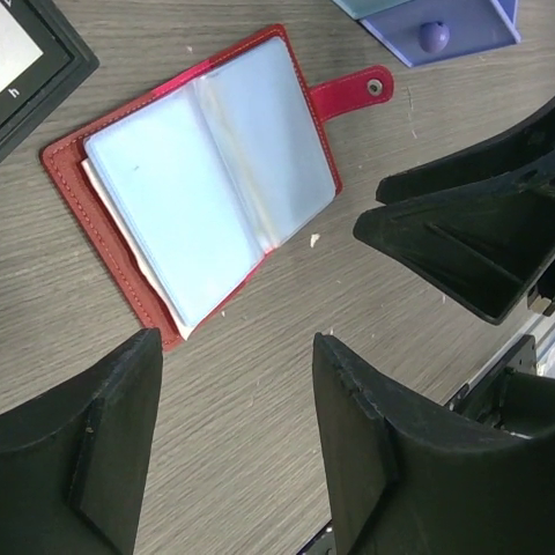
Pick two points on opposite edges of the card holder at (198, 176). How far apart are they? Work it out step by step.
True size ≈ 9.9 cm
Edge pixels: (187, 72), (290, 236)
Size in pixels = √((290 − 187)² + (236 − 72)²) = 194 px
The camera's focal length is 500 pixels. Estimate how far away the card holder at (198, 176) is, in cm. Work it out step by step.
Depth = focal length × true size ÷ size in pixels = 500 × 9.9 ÷ 194 = 25.5 cm
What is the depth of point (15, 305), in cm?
19.2
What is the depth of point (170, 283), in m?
0.225
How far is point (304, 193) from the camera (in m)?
0.283
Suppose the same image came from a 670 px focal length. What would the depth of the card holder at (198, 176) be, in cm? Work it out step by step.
Depth = focal length × true size ÷ size in pixels = 670 × 9.9 ÷ 194 = 34.2 cm
